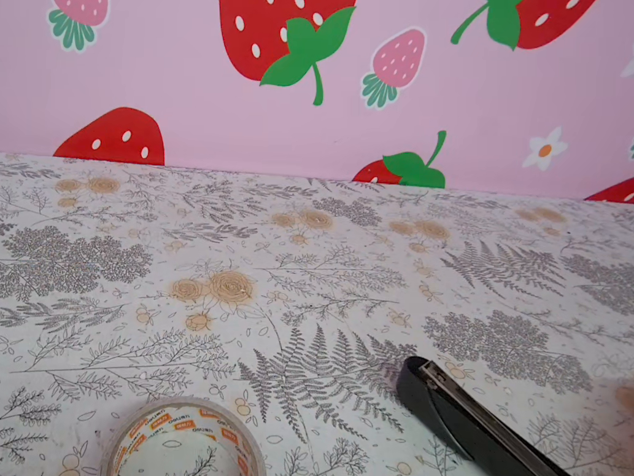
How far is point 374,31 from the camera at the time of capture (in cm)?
58.2

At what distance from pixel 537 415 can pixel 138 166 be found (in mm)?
481

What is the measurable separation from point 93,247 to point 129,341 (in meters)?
0.12

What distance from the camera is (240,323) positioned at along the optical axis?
34.0 cm

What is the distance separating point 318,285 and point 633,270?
1.326 feet

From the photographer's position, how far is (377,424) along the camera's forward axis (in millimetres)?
302

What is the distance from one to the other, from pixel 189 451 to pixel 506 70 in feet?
2.06

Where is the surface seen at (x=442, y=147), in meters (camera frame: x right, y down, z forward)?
(0.173, -0.123, 0.697)

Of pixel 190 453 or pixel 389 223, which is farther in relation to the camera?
pixel 389 223

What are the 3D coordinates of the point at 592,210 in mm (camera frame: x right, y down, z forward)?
(385, -33, 740)

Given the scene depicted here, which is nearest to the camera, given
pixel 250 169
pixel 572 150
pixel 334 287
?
pixel 334 287

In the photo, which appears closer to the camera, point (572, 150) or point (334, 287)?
point (334, 287)

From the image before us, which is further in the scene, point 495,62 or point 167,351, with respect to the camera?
point 495,62

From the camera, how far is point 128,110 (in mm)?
525

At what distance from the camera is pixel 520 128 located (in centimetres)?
71.9

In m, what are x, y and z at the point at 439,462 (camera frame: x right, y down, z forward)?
(0.076, 0.139, 0.294)

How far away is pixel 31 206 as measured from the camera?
38.6 cm

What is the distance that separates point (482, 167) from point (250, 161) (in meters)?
0.36

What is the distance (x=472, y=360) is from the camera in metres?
0.39

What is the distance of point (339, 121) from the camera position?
62.6cm

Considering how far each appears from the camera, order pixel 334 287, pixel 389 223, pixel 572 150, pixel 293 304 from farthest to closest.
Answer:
pixel 572 150
pixel 389 223
pixel 334 287
pixel 293 304

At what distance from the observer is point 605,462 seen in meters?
0.34

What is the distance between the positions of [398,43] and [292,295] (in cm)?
37.5
